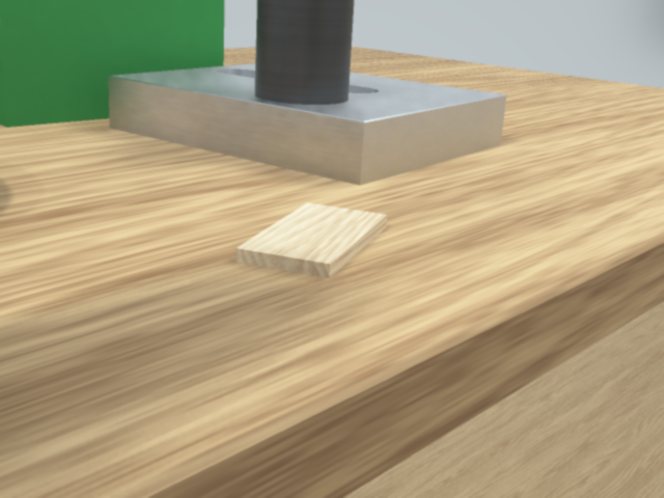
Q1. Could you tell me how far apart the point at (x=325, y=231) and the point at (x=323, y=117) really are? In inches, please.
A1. 3.9 inches.

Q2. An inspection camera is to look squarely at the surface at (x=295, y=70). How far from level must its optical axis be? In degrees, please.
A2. 0 degrees.

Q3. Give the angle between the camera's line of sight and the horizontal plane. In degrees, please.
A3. 18 degrees.

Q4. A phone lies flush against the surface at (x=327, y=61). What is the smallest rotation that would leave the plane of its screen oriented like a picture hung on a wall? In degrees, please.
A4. 0 degrees.

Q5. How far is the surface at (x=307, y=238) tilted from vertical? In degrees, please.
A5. 90 degrees.

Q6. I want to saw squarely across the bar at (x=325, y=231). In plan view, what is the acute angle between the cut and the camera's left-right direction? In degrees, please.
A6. 19 degrees.

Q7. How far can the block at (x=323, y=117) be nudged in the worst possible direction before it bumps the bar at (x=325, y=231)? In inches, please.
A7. 2.1 inches.

